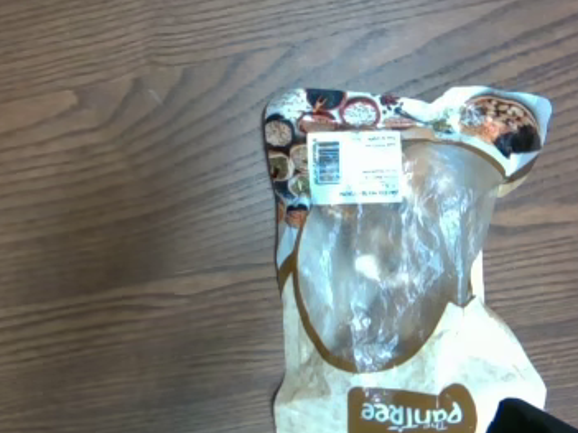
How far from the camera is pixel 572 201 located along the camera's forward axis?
33.9 cm

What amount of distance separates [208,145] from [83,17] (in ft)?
0.346

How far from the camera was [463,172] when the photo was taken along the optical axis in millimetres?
290

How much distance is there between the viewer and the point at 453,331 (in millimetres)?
292

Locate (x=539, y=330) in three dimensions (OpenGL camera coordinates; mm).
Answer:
(151, -69, -341)

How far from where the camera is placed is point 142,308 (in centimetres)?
31.7

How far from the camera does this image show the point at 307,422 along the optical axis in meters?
0.313

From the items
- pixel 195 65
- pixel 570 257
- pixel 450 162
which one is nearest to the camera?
pixel 450 162

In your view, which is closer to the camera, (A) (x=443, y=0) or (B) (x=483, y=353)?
(B) (x=483, y=353)

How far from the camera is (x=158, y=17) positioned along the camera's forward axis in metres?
0.310

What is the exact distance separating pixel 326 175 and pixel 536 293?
153 millimetres

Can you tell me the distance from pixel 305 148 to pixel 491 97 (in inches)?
3.87

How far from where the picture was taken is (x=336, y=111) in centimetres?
30.0

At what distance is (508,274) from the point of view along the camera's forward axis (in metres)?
0.338

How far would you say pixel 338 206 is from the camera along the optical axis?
0.966 feet

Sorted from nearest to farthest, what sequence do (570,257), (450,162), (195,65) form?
1. (450,162)
2. (195,65)
3. (570,257)

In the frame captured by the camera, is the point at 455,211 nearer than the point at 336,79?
Yes

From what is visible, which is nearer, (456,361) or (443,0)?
(456,361)

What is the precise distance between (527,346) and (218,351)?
189 millimetres

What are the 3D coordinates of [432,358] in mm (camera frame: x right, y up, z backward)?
(74, -74, -288)

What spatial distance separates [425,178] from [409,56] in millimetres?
83

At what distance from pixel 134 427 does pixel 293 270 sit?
140 millimetres

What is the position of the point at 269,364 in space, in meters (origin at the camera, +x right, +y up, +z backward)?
(-0.013, -0.091, -0.327)
